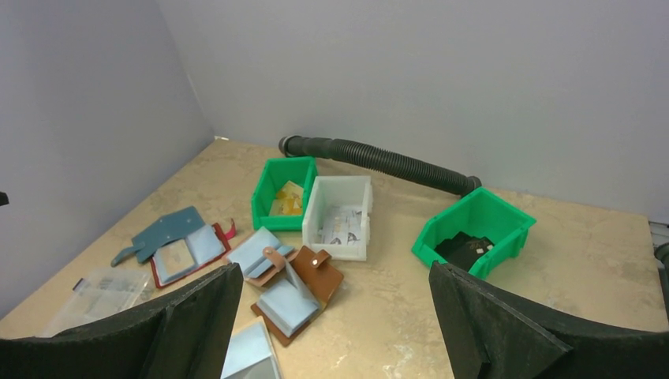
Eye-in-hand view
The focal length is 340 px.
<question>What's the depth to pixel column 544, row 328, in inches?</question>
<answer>About 2.7 in.</answer>
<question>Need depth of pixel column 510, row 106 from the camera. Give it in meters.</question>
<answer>0.629 m, roughly.</answer>
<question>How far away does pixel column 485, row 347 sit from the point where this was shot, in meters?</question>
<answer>It's about 0.093 m away.</answer>
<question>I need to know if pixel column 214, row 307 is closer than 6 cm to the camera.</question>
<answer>no</answer>
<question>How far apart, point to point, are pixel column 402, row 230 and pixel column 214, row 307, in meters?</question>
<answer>I'd say 0.618 m.</answer>
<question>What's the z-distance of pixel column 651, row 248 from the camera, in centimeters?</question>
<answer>Estimated at 59.5 cm.</answer>
